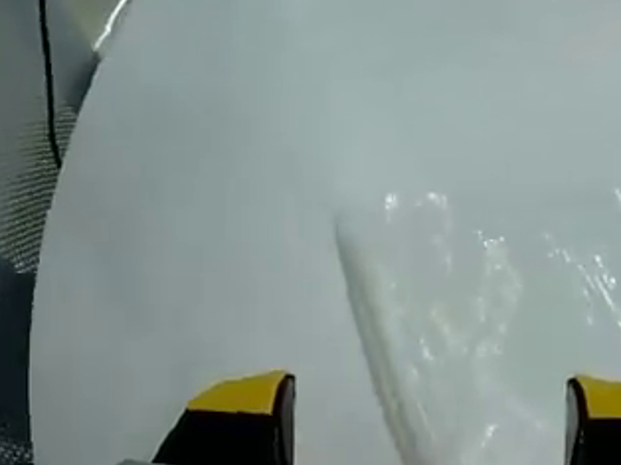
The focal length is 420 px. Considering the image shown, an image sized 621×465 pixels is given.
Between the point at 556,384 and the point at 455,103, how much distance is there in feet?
0.686

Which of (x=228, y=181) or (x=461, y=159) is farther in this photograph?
(x=461, y=159)

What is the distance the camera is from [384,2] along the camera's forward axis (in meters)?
0.373

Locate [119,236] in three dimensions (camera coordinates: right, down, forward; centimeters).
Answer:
(-9.9, 0.5, 19.9)

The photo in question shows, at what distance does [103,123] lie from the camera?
24.2 centimetres

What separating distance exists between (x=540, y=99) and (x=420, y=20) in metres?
0.144

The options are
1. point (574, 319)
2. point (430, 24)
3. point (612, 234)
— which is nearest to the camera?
point (574, 319)

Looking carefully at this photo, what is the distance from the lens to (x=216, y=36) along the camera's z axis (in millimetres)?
307

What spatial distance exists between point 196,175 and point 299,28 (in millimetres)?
178

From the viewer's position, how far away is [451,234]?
0.215 m

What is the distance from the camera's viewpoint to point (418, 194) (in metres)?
0.230

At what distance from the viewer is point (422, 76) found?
0.988 feet

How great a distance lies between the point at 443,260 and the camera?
0.205 metres

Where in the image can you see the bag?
[527,295]

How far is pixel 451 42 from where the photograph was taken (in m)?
0.340

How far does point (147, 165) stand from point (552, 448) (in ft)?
0.825

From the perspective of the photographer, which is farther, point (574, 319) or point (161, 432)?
point (574, 319)

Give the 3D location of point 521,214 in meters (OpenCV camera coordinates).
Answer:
(0.125, -0.009, 0.226)
